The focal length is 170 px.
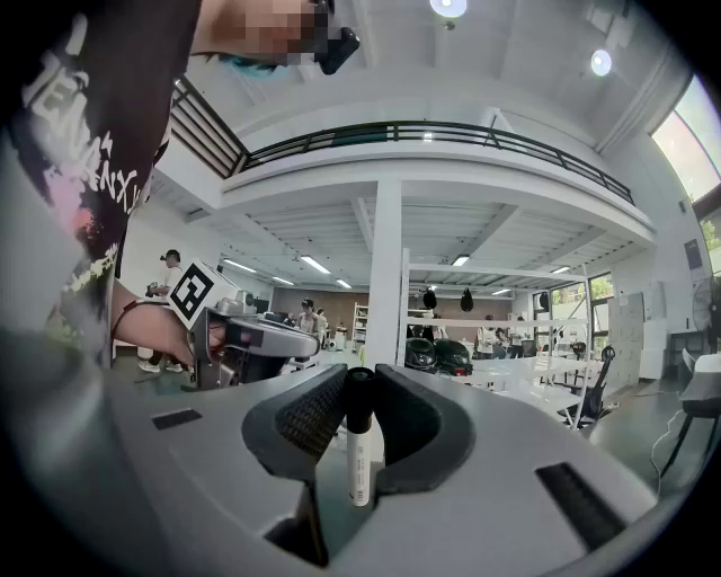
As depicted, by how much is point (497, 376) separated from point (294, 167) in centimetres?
279.2

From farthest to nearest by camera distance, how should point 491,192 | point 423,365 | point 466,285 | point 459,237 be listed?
1. point 459,237
2. point 466,285
3. point 491,192
4. point 423,365

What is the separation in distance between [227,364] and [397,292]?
111.1 cm

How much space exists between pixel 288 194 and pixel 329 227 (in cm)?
118.7

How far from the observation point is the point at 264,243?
3.652m

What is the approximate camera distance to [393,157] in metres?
1.419

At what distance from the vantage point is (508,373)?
1.027 metres

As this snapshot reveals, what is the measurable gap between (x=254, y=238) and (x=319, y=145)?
252.1cm

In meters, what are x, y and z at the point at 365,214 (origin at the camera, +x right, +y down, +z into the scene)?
(0.045, -0.942, 2.205)

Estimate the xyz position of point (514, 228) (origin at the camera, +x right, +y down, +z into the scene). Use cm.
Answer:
(239.1, -88.2, 207.7)

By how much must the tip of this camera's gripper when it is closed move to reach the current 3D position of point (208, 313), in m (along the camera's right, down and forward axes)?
(-0.166, -0.019, 0.046)

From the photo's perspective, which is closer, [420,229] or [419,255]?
[420,229]

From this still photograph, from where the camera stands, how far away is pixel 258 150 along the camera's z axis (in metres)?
2.349

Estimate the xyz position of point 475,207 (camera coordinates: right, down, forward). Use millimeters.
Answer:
(1511, -1015, 1905)

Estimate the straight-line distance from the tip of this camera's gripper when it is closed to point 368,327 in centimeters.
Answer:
110.8

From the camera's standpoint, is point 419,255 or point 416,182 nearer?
point 416,182

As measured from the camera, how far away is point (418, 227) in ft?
8.561

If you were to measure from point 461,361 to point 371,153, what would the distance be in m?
2.005

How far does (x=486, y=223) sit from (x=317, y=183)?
2431 millimetres

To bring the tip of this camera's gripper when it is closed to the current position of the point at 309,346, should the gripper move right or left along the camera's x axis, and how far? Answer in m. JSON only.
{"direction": "left", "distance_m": 0.057}

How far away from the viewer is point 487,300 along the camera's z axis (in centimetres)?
517.3

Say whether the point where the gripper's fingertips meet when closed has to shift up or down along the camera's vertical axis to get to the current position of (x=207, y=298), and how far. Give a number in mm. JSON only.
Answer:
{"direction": "up", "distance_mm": 37}

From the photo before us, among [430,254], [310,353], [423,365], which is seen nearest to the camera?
[310,353]

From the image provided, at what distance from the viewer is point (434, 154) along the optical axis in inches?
51.73

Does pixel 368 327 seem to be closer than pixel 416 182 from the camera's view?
Yes

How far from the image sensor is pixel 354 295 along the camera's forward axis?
4.996 meters

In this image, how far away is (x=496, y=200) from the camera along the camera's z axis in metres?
1.370
